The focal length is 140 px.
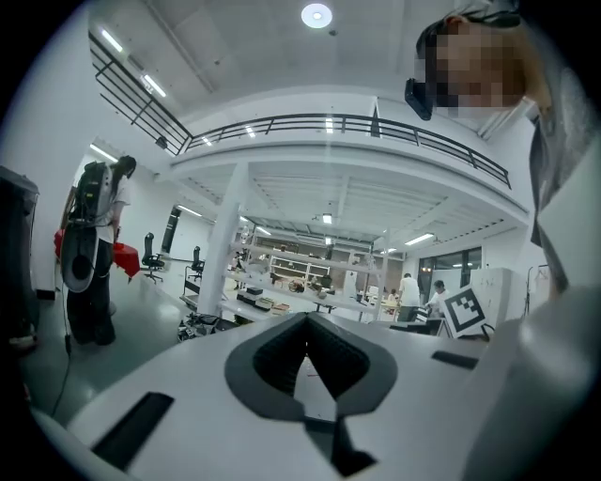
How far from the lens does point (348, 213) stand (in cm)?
353.8

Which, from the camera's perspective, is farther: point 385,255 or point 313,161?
point 313,161

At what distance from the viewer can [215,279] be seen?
166.3 cm

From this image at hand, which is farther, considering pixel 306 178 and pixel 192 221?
pixel 192 221

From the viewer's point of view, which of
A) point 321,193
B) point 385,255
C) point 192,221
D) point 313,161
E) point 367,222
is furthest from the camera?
point 192,221

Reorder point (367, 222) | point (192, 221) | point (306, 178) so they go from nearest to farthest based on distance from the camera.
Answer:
point (306, 178)
point (367, 222)
point (192, 221)

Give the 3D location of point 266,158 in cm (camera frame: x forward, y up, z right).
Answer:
(184.7, 121.9, -53.6)

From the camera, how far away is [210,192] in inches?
149.73

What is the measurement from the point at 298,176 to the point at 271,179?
0.624 metres

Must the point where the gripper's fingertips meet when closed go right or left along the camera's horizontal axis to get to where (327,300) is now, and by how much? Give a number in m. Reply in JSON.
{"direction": "right", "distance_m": 0.254}

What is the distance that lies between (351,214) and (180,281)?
5333mm

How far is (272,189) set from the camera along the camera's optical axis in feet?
10.310

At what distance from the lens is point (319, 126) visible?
2.048m

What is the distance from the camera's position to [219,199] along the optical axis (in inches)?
166.70

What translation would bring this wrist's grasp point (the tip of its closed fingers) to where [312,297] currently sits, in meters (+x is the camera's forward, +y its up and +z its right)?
(1.379, -0.549, 0.090)

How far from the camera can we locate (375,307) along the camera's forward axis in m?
1.352

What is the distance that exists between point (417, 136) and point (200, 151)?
3974 mm

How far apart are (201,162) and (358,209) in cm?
354.5

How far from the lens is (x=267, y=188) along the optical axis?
314.9cm

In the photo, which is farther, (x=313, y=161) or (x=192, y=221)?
(x=192, y=221)

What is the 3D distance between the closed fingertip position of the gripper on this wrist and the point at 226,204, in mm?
2103

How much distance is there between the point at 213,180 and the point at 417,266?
7.551 m

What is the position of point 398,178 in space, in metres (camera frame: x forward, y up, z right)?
(1.547, 0.836, 1.236)

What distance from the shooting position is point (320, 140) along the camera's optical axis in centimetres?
161.9

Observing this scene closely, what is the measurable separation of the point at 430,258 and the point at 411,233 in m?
2.271

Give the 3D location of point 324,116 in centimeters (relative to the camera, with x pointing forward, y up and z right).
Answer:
(206.6, 230.4, 38.6)

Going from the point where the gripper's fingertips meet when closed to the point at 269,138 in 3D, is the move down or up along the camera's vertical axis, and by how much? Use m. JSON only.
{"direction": "up", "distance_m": 1.580}
